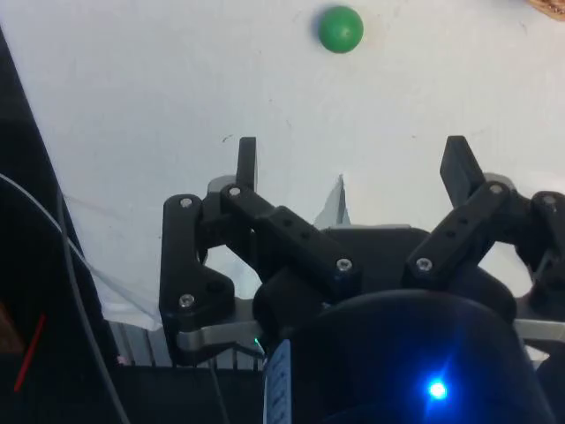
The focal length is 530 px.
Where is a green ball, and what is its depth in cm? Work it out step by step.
Position in the image: (340, 31)
Edge pixels: (319, 29), (363, 29)
Size in pixels = 363 - 319 = 44 px
Physical size ~ 4.2 cm
Distance from the camera = focal length * physical size / size in pixels = 530 * 4.2 / 44 = 50.6 cm
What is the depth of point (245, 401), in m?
1.077
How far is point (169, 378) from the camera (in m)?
1.088
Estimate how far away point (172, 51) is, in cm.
57.3
